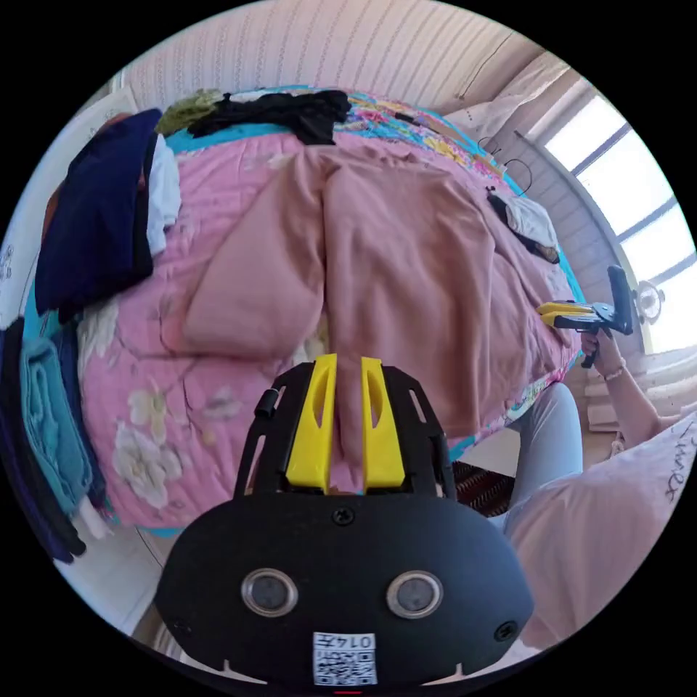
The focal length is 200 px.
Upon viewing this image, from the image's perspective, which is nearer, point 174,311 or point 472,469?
point 174,311

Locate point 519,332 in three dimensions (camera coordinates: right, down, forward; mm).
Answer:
(375, -50, 361)

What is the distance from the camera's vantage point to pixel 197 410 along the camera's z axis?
0.697 ft

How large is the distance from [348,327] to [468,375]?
202 mm

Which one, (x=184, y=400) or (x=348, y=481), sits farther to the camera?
(x=348, y=481)

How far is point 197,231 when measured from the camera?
25.7 centimetres

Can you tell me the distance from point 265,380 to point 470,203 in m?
0.674

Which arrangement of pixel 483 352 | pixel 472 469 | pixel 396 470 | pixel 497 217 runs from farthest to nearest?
pixel 472 469 > pixel 497 217 > pixel 483 352 > pixel 396 470

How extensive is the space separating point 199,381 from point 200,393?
0.049 feet

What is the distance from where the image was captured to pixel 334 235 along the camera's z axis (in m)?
0.276

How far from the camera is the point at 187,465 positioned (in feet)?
0.635

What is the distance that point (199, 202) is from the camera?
26.7 cm

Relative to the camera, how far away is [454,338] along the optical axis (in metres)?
0.308

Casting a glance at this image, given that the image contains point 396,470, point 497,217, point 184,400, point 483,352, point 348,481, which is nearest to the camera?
point 396,470

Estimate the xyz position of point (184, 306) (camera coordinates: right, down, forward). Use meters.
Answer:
(-0.239, -0.071, 0.230)

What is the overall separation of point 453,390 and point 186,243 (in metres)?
0.507

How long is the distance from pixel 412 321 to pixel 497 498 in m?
0.607

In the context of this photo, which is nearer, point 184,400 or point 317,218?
point 184,400

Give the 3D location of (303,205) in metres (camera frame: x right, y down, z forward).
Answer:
(-0.081, -0.255, 0.285)

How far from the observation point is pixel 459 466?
692mm

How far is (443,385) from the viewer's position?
0.288 metres

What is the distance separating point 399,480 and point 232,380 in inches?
9.50

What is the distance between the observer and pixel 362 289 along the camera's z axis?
29.5 centimetres
